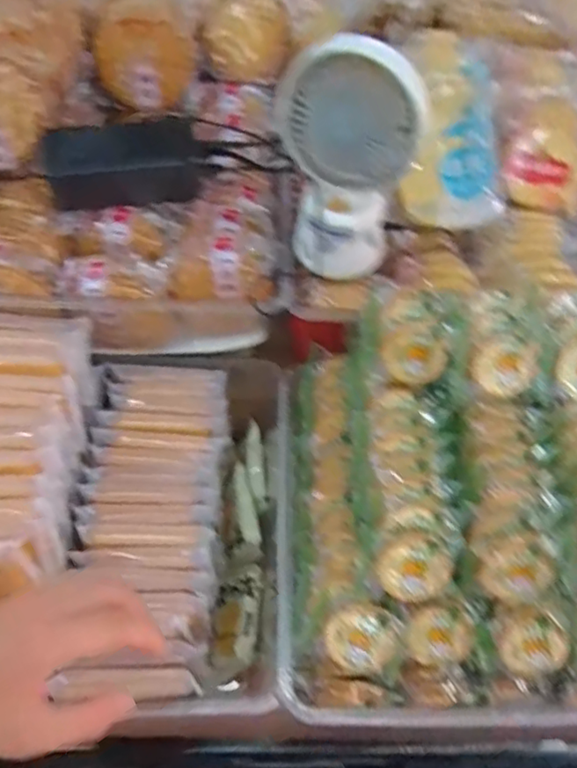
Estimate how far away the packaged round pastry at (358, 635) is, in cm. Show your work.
Edges: (323, 639), (400, 639)
True size ≈ 5.5 cm
Apparent size = 400 − 323 = 77 px
Focal length ≈ 590 px
Distance from the camera = focal length × true size ÷ apparent size = 590 × 5.5 ÷ 77 = 42.1 cm
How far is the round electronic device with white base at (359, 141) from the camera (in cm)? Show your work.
Edges: (381, 41), (304, 268)
True size ≈ 18.3 cm
Apparent size = √((381 − 304)² + (268 − 41)²) = 240 px
Distance from the camera = focal length × true size ÷ apparent size = 590 × 18.3 ÷ 240 = 45.0 cm
